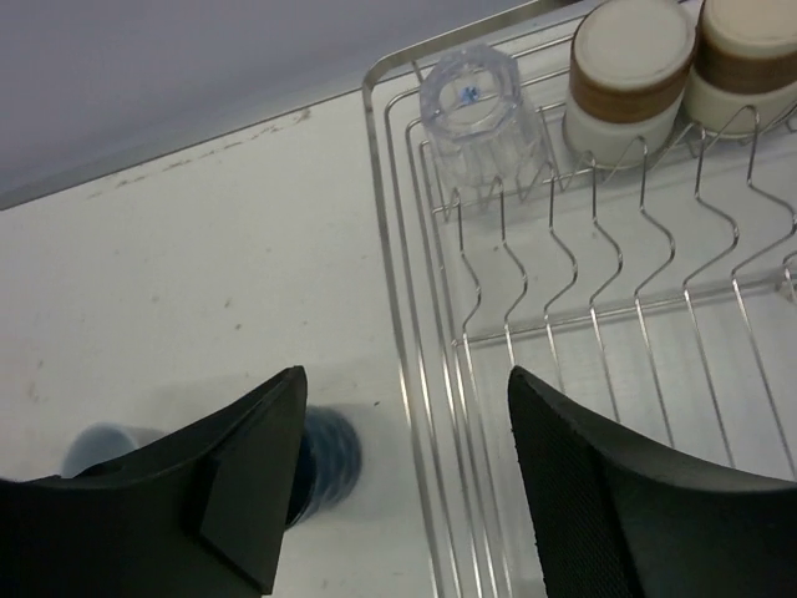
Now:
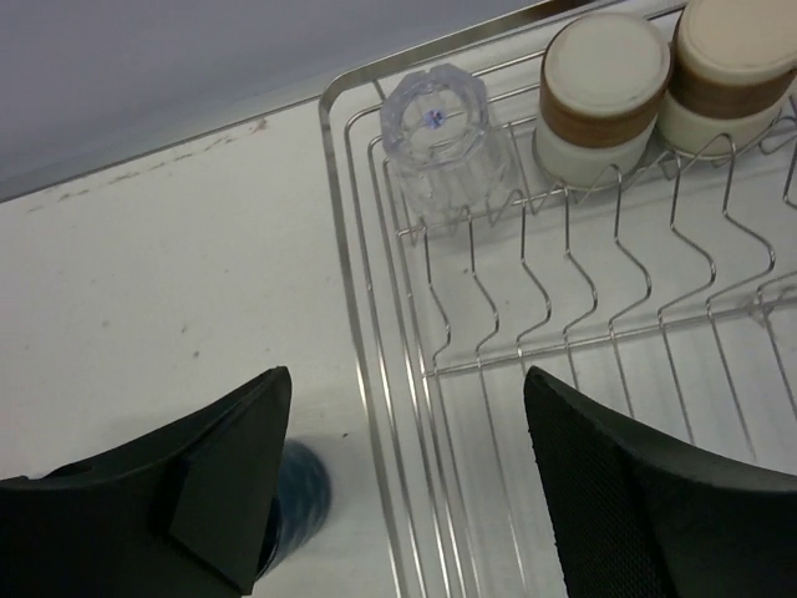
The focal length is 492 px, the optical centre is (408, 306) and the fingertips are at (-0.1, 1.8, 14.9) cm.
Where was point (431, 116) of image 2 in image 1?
[466, 92]
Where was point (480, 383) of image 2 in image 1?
[508, 351]
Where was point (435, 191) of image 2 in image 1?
[468, 166]
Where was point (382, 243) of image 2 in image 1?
[418, 220]
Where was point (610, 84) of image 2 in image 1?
[637, 58]
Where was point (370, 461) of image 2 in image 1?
[401, 428]
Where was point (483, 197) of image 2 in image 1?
[514, 172]
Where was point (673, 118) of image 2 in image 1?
[698, 96]
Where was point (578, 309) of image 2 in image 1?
[604, 272]
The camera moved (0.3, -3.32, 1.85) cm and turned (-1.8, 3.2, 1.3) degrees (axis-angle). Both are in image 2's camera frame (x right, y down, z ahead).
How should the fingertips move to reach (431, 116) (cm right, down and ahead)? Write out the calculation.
In image 1: (466, 92)
Lens distortion: small
With the camera's turn undone = (466, 92) rotated by (1.8, -3.2, -1.3) degrees = (434, 73)
Parallax in y = 73 − 116 = -43 px
Pixels from centre = 73 − 306 = -233 px
Depth = (focal length × move down − pixels from centre × move ahead) ÷ parallax = (492 × (-3.32) − (-233) × 1.85) ÷ (-43) = (-1633.44 − (-431.05)) ÷ (-43) = -1202.39 ÷ (-43) = 28.0 cm
Right of the camera = (x − centre x) × depth ÷ focal length = (431 − 408) × 28.0 ÷ 492 = 1.3 cm
Down from the camera = (y − centre y) × depth ÷ focal length = (116 − 306) × 28.0 ÷ 492 = -10.8 cm
From the fingertips = (right, down, depth) − fingertips = (1.3, -10.8, 28.0) − (-0.1, 1.8, 14.9) = (1.4, -12.6, 13.1) cm
Would closing now pinch that exact spot? no
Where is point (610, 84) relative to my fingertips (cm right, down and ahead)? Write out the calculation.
In image 1: (637, 58)
Lens distortion: small
With the camera's turn undone = (637, 58) rotated by (1.8, -3.2, -1.3) degrees = (602, 40)
Parallax in y = 40 − 84 = -44 px
Pixels from centre = 40 − 306 = -266 px
Depth = (focal length × move down − pixels from centre × move ahead) ÷ parallax = (492 × (-3.32) − (-266) × 1.85) ÷ (-44) = (-1633.44 − (-492.1)) ÷ (-44) = -1141.34 ÷ (-44) = 25.9 cm
Right of the camera ≈ 10.8 cm
Down from the camera ≈ -11.9 cm
From the fingertips = (right, down, depth) − fingertips = (10.8, -11.9, 25.9) − (-0.1, 1.8, 14.9) = (10.9, -13.7, 11.0) cm
Would closing now pinch that exact spot? no
